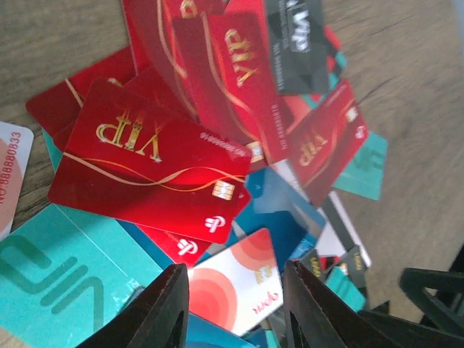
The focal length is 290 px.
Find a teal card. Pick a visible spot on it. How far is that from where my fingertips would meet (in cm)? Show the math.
Where the fingertips would meet: at (236, 280), depth ≈ 9.5 cm
Teal card: at (361, 177), depth ≈ 22.1 cm
Forward = object depth - fingertip depth = 22.1 - 9.5 = 12.6 cm
Right of the fingertips ≈ 9.8 cm
Down from the fingertips ≈ -3.4 cm
Distance = √(forward² + right² + down²) = √(12.6² + 9.8² + (-3.4)²) = 16.3 cm
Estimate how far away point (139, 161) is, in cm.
12.2
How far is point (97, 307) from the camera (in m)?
0.118
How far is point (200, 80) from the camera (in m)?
0.139
